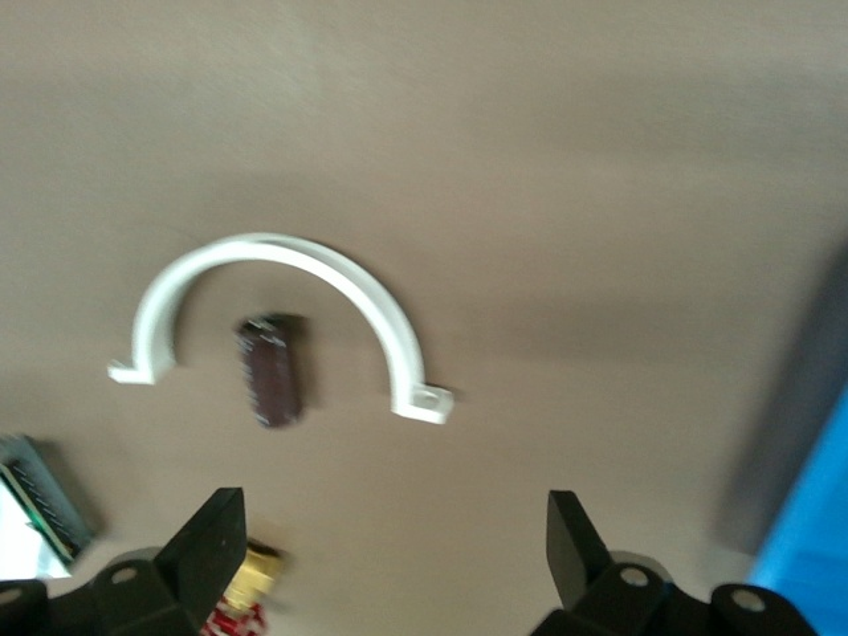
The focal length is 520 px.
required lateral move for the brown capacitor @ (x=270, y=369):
Left.
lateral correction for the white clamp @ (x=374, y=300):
Left.
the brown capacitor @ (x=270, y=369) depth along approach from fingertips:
12.2 centimetres.
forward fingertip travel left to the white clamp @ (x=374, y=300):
10.6 centimetres.
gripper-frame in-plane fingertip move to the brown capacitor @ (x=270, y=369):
Left 7.7 centimetres; up 2.7 centimetres.
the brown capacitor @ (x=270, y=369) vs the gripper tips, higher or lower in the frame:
Higher.
